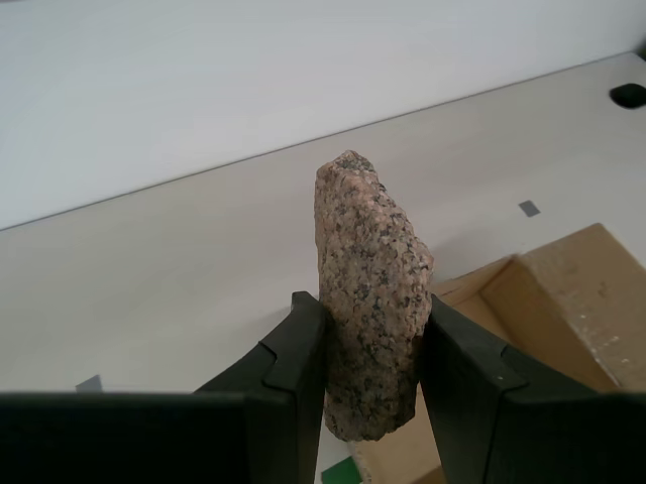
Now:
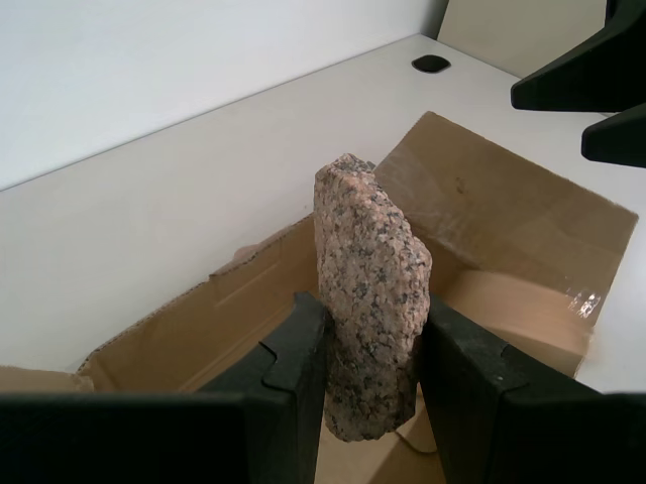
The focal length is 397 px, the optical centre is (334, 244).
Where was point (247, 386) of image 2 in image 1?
on the gripper
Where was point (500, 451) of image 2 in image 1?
on the gripper
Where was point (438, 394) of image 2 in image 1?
on the gripper
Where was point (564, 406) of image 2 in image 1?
on the gripper
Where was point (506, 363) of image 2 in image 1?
on the gripper
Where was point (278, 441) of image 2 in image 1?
on the gripper
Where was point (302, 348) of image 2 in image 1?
on the gripper
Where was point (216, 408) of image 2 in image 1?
on the gripper
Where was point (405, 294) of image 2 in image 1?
moved
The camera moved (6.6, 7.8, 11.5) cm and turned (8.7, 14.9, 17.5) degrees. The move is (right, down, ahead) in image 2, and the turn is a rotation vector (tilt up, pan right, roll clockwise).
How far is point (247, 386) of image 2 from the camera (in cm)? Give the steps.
Same point in image 1: it moves with the camera, so can't triangulate
Depth by eye ≈ 5.8 cm
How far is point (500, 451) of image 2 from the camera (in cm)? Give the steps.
Same point in image 1: it moves with the camera, so can't triangulate
Depth by eye ≈ 5.9 cm
